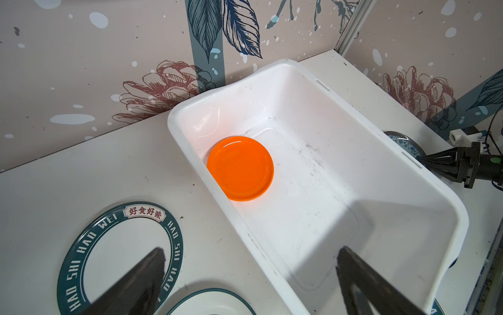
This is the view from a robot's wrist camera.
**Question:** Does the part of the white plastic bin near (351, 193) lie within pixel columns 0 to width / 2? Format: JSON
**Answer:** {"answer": "no"}

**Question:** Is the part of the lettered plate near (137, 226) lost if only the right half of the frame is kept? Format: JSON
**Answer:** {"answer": "yes"}

